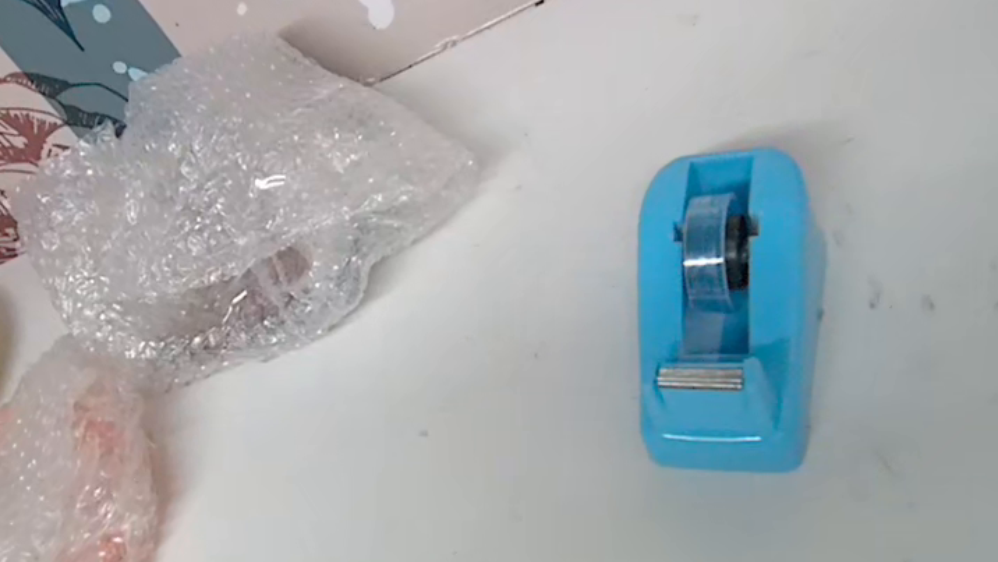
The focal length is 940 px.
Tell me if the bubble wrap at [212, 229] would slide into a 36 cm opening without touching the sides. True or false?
true
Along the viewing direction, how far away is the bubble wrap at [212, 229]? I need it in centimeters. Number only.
41.2
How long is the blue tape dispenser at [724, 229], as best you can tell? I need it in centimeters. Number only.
10.4
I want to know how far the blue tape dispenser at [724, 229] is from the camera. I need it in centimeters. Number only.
30.8
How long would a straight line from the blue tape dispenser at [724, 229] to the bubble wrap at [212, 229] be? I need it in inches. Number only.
8.4
